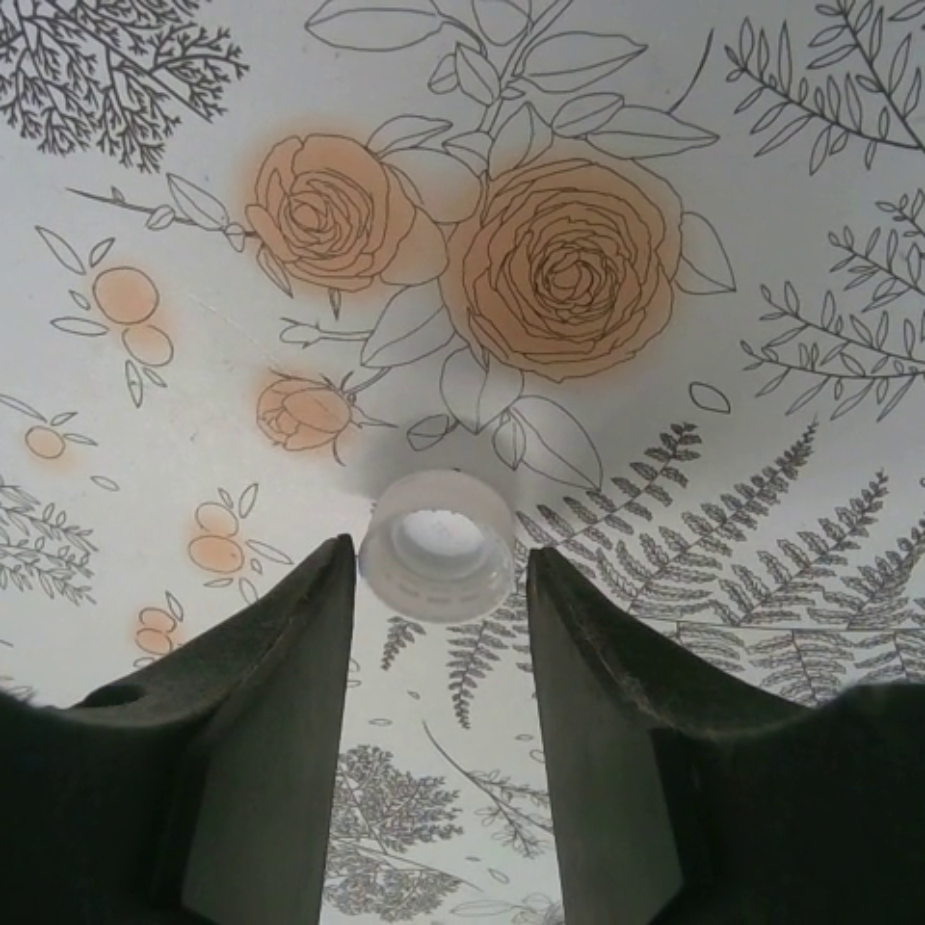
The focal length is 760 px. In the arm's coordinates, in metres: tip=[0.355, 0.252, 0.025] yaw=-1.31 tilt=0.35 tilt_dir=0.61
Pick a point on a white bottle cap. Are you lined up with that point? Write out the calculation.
White bottle cap: at (438, 544)
Going straight down, the gripper lands at: (440, 556)
Gap right in the picture ≈ 0.000 m
Gap up in the picture ≈ 0.002 m
Picture right, in the arm's axes = (cos(yaw), sin(yaw)) = (cos(-1.31), sin(-1.31)) = (0.258, -0.966)
Picture up, in the arm's axes = (-sin(yaw), cos(yaw)) = (0.966, 0.258)
Move = gap right × picture right + gap up × picture up = 0.000 × (0.258, -0.966) + 0.002 × (0.966, 0.258) = (0.002, 0.001) m
Goal = tip + move = (0.355, 0.252) + (0.002, 0.001) = (0.357, 0.253) m
Length of the move = √(0.002² + 0.001²) = 0.002 m
Lined up (within 0.02 m)? 0.002 < 0.02, so yes
